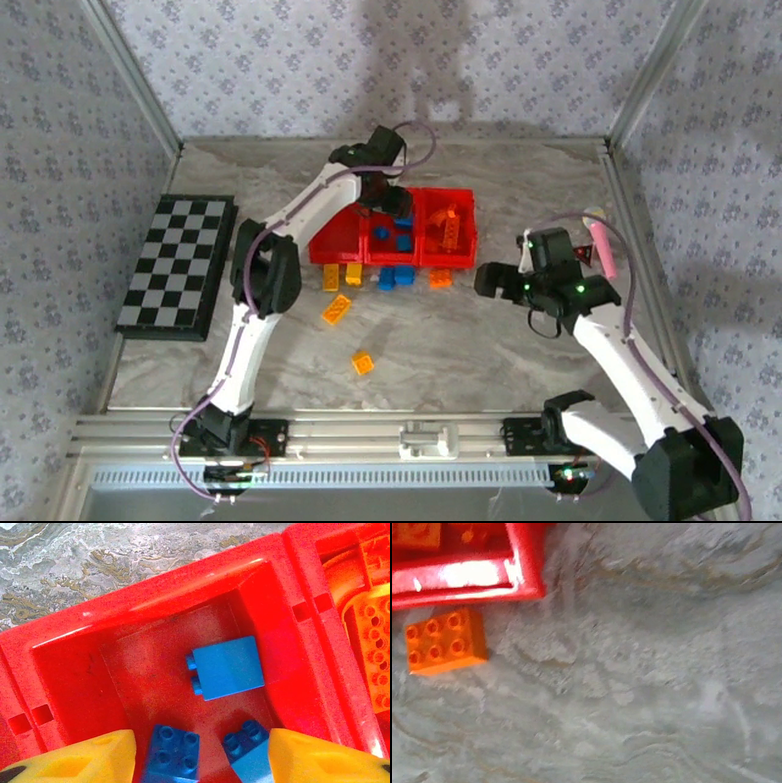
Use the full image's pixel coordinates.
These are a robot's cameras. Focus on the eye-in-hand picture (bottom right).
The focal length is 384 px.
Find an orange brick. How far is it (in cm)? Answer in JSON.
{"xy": [446, 640], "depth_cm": 23.6}
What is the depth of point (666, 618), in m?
0.210
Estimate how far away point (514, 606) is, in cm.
24.3
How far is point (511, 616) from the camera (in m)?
0.243
